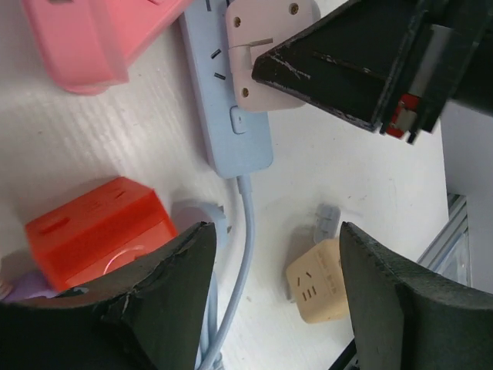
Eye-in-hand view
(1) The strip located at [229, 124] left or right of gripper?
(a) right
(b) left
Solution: (b)
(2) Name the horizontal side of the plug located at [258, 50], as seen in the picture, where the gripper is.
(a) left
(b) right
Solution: (b)
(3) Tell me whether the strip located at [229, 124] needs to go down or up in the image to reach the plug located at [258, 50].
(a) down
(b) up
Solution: (b)
